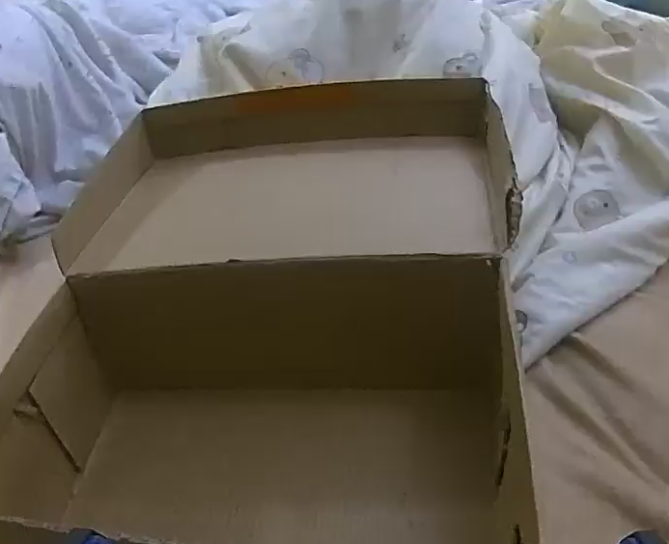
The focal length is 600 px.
What's the camera's distance to pixel (232, 178)? Tell me briefly.
Answer:
Pixel (232, 178) has a depth from the camera of 17.3 inches.
What's the camera's distance to pixel (41, 472)? Tell me briefly.
Answer:
Pixel (41, 472) has a depth from the camera of 12.4 inches.
What's the camera's distance to pixel (232, 216)? Tell me briefly.
Answer:
Pixel (232, 216) has a depth from the camera of 15.4 inches.
What's the camera's distance to pixel (68, 273)? Tell me briefly.
Answer:
Pixel (68, 273) has a depth from the camera of 14.5 inches.
